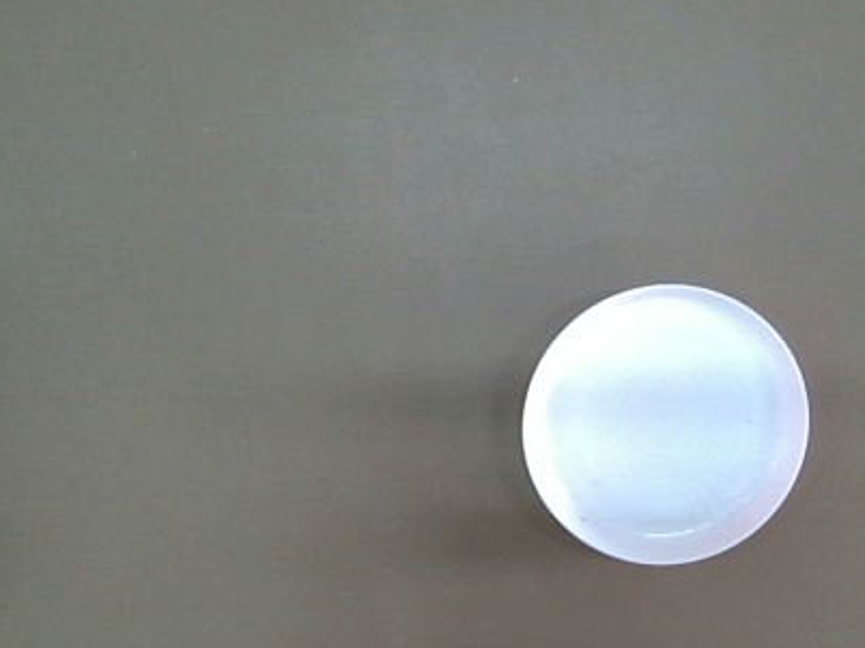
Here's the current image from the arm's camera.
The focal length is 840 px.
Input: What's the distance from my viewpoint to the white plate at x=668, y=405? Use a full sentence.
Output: Relative to the camera, the white plate at x=668, y=405 sits at a depth of 549 millimetres.
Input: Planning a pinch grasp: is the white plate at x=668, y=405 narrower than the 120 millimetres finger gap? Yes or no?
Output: no
